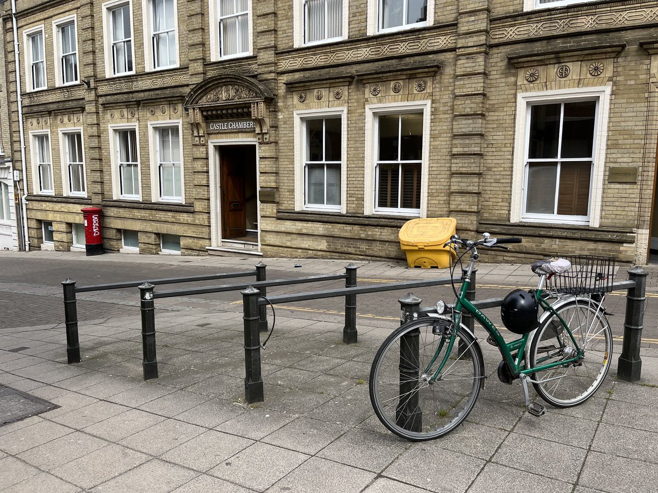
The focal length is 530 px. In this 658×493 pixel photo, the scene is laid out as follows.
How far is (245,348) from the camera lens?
4.42 m

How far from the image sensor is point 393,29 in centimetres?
1239

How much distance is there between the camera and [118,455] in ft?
12.1

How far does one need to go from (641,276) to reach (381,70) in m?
9.09

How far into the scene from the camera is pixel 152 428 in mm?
4113

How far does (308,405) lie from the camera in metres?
4.41

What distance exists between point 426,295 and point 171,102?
37.3 feet

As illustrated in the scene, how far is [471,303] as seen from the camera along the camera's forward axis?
3939 millimetres

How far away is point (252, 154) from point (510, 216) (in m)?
8.91

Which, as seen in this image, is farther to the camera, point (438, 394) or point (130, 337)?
point (130, 337)

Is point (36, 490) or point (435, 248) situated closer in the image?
point (36, 490)

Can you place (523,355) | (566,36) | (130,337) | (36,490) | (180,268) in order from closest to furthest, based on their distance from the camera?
(36,490) → (523,355) → (130,337) → (566,36) → (180,268)

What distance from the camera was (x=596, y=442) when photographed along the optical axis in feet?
12.0

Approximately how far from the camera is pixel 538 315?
3947 mm

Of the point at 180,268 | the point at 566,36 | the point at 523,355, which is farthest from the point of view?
the point at 180,268

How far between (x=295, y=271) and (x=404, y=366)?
29.1ft

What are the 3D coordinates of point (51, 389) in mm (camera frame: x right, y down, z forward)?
(-2715, 1402, 5137)

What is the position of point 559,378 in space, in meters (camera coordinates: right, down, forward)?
(1.86, 1.07, 4.24)

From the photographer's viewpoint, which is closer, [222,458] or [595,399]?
[222,458]

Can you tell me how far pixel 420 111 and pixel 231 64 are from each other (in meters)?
6.05

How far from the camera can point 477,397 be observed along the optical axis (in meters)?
4.08

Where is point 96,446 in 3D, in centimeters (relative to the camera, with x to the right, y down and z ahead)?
(-170, 147, 384)

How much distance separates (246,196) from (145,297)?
40.8 feet
